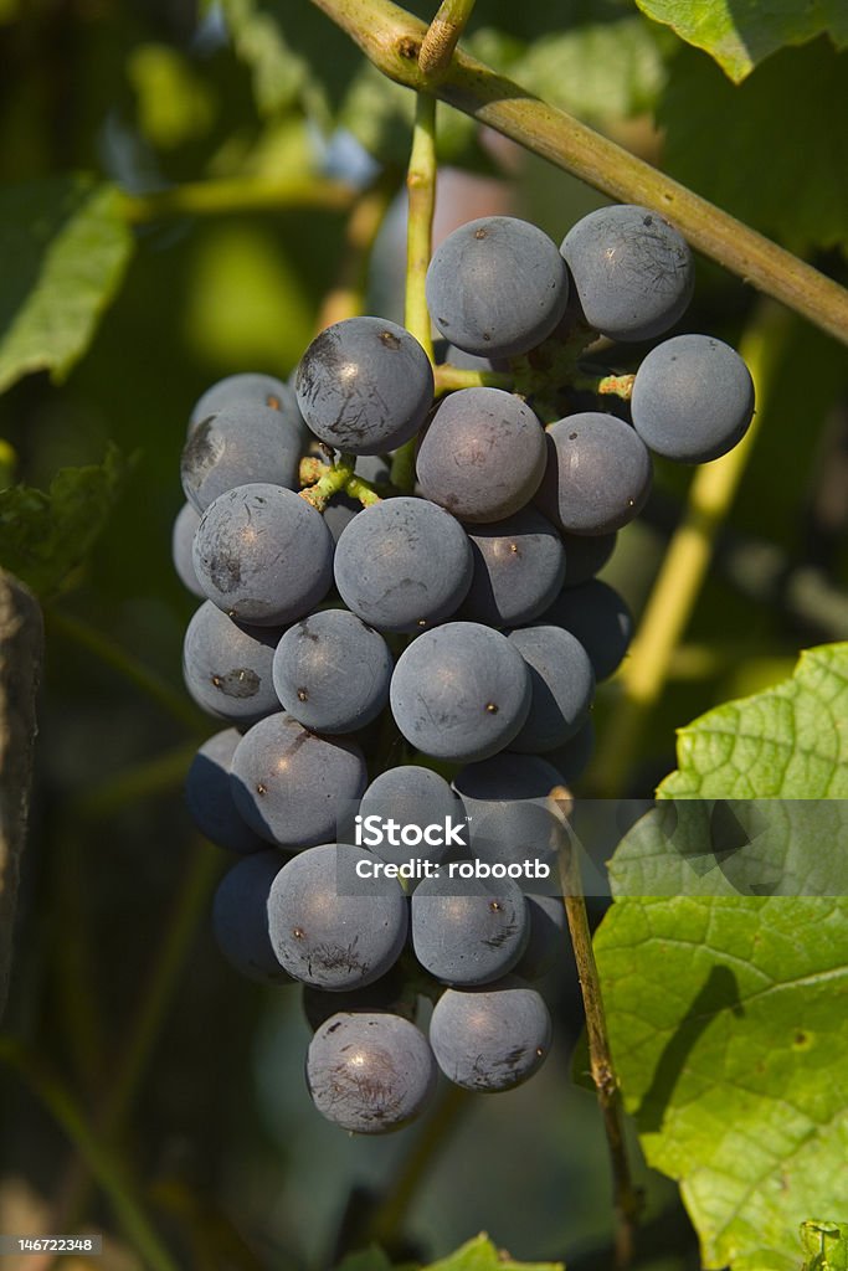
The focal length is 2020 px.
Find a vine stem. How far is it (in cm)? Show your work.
Pixel: (684, 569)
Edge pixels: (604, 793), (780, 313)
Apparent size = sqrt((780 - 604)**2 + (793 - 313)**2) = 511 px
Real size ~ 8.0 cm
Distance from the camera = focal length * real size / apparent size = 2020 * 8.0 / 511 = 31.6 cm
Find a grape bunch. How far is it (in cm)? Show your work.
Pixel: (427, 638)
Edge pixels: (325, 1115), (523, 225)
Apparent size = sqrt((523 - 325)**2 + (1115 - 225)**2) = 912 px
Real size ~ 10.6 cm
Distance from the camera = focal length * real size / apparent size = 2020 * 10.6 / 912 = 23.5 cm
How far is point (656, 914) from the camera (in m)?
0.250
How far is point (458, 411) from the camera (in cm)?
23.1
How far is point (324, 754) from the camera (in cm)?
23.5
